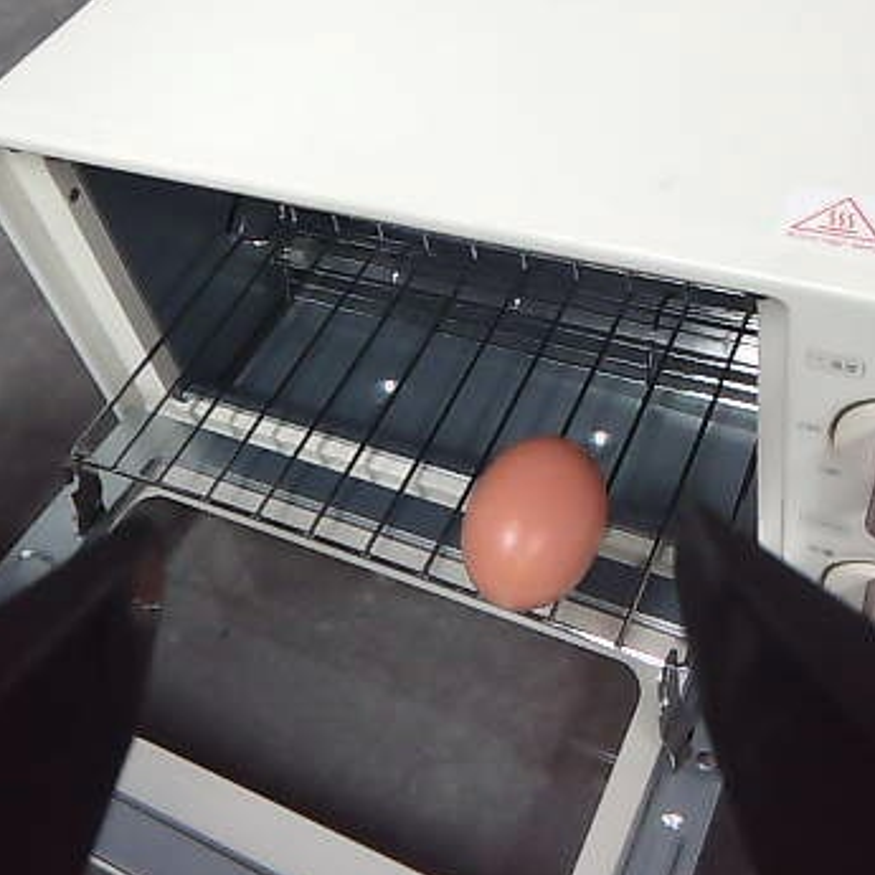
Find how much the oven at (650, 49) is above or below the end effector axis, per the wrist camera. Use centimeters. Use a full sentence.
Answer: The TCP, moving up or down in the tool frame to center on the oven at (650, 49), needs to go 0.9cm up.
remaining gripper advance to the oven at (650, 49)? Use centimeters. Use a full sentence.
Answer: The approach-axis offset between the TCP and the oven at (650, 49) is 25.1cm.
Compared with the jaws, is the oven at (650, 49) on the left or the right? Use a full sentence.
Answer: Relative to the gripper, the oven at (650, 49) is on the right.
